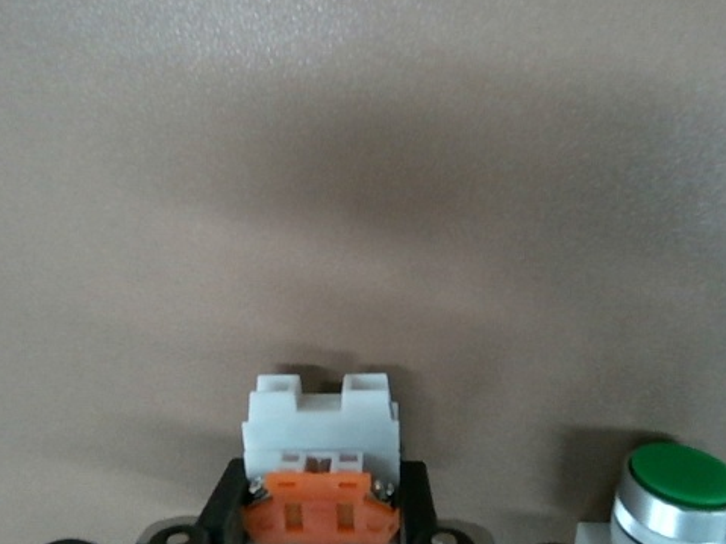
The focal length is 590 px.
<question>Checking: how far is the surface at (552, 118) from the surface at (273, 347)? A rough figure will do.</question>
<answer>Close to 0.09 metres.</answer>
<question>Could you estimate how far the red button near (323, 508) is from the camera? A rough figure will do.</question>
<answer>0.13 metres or so.</answer>
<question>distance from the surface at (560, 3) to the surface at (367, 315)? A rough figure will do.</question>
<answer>approx 0.08 metres</answer>
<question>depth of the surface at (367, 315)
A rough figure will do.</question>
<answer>About 0.15 metres from the camera.</answer>
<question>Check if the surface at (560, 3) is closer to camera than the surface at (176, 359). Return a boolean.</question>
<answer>true</answer>
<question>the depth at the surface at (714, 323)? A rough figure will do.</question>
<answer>It's 0.15 metres away.</answer>
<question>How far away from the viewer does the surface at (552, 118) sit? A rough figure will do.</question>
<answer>Somewhere near 0.13 metres.</answer>
